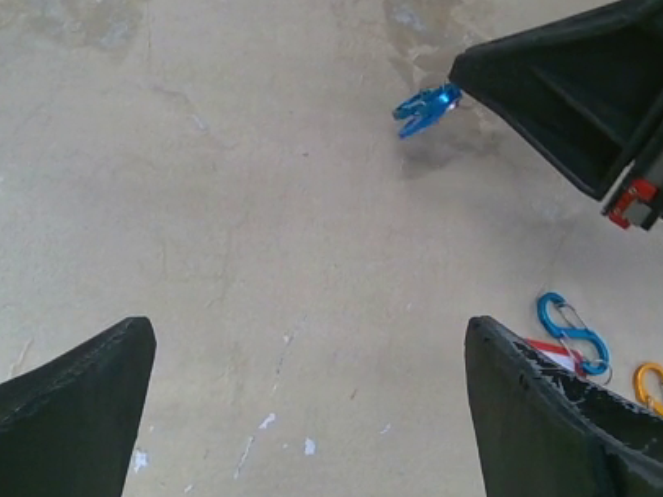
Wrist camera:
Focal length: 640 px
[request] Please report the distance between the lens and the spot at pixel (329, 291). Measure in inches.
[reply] approx. 11.9 inches
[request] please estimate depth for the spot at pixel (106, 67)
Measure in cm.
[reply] approx. 29.2 centimetres
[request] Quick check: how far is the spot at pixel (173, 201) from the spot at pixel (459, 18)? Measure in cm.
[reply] approx. 20.3 centimetres
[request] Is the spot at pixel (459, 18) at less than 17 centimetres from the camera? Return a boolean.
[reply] false
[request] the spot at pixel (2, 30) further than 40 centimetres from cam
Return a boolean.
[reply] false
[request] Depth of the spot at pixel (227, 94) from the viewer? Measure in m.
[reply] approx. 0.308 metres
